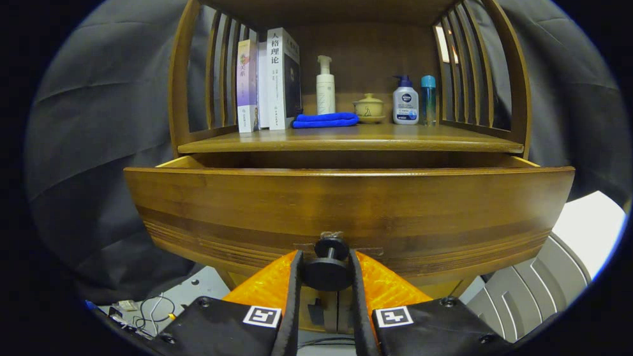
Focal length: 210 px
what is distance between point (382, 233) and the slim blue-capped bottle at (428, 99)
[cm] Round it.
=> 44 centimetres.
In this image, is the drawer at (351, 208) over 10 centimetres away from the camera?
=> Yes.
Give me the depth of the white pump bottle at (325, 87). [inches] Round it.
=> 18 inches.
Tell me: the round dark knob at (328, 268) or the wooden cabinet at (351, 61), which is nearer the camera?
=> The round dark knob.
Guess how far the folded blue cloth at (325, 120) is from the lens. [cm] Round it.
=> 41 centimetres.
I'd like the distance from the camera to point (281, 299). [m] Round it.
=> 0.08 metres.
